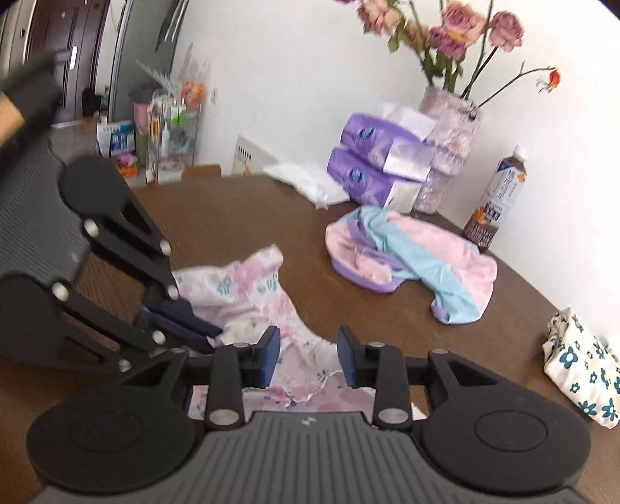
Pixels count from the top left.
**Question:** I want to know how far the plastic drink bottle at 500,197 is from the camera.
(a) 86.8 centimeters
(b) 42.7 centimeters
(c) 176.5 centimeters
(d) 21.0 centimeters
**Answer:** (b) 42.7 centimeters

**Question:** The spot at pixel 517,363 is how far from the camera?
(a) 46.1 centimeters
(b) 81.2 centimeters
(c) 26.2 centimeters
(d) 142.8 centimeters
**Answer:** (c) 26.2 centimeters

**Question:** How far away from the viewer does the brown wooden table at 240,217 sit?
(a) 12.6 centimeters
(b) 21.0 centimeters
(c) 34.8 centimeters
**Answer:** (c) 34.8 centimeters

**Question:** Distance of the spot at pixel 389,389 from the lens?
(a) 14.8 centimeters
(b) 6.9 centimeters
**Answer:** (b) 6.9 centimeters

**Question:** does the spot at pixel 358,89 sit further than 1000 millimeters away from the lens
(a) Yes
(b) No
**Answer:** (b) No

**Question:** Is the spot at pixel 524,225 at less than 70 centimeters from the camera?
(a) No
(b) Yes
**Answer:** (b) Yes

